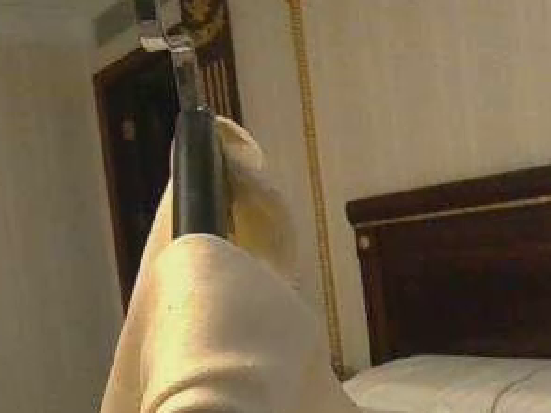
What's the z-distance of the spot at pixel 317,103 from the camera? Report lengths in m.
Looks like 2.784 m.
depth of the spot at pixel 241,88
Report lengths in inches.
Estimated at 122.2 in.
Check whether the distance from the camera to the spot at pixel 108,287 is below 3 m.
No
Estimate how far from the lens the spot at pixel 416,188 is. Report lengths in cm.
Its depth is about 239.6 cm.
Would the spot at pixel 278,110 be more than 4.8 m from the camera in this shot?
No
